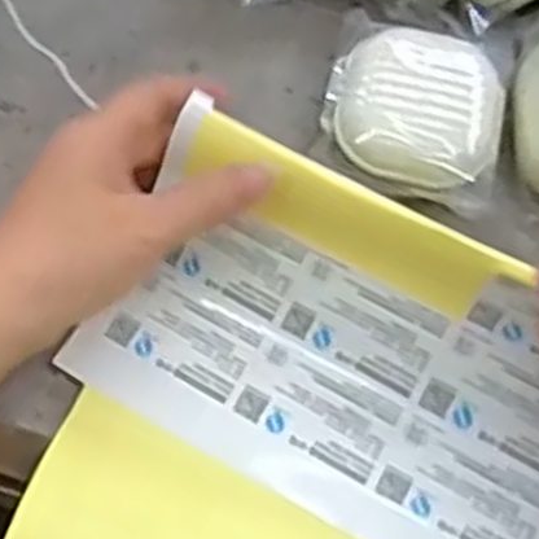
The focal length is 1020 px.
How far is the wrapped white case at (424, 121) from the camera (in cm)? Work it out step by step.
Opposite edges: (324, 93), (501, 138)
Physical size ≈ 8.1 cm
Size in the image = √((501 - 324)² + (138 - 93)²) = 183 px
Distance from the camera = focal length × physical size / size in the image = 1020 × 8.1 / 183 = 45.1 cm
